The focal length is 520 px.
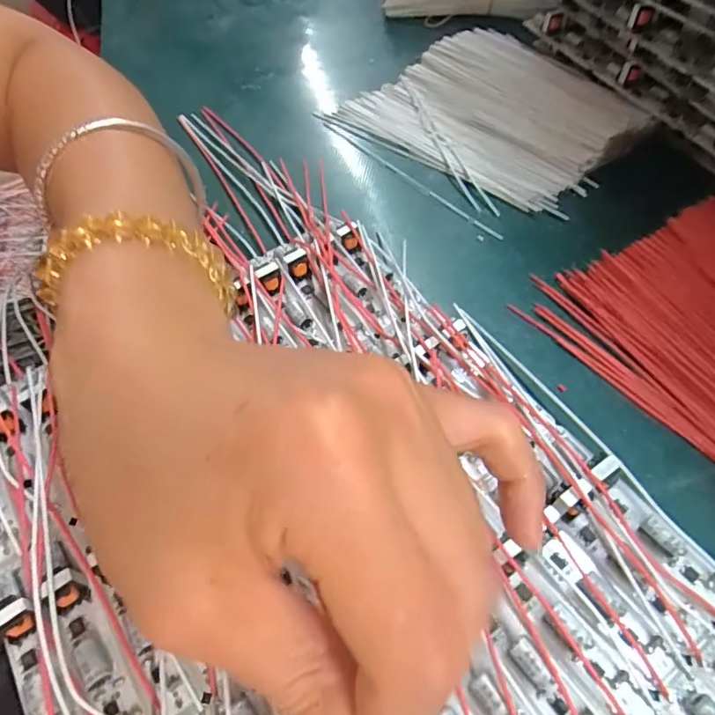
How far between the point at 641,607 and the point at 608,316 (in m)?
0.114

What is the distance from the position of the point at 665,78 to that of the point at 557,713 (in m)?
0.295

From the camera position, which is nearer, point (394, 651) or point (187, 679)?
point (394, 651)

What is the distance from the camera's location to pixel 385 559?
3.21 inches

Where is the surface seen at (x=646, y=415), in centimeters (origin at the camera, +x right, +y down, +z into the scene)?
(11.0, 2.2, 19.6)

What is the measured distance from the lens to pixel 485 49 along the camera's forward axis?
32.9 cm

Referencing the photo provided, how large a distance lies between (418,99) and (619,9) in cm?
11.3

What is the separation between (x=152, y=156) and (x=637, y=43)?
0.254 m

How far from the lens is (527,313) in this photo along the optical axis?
0.227 m

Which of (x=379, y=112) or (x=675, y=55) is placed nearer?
(x=675, y=55)

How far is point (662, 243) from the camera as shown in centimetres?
22.8

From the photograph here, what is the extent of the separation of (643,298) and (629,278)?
0.039 feet

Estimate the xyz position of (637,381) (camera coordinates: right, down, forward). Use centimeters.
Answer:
(11.0, 1.0, 20.3)

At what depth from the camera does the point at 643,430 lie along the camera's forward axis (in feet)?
0.635

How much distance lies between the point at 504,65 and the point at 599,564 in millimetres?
292

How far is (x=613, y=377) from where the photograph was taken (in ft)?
0.678

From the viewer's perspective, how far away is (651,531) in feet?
0.544

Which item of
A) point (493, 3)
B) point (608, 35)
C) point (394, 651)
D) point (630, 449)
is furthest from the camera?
point (493, 3)

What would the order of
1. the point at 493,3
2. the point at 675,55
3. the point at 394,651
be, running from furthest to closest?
the point at 493,3
the point at 675,55
the point at 394,651

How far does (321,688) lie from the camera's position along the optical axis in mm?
99

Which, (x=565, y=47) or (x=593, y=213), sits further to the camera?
(x=565, y=47)

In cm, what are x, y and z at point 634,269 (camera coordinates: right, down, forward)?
(12.2, -3.9, 22.6)

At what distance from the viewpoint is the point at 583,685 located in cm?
15.0
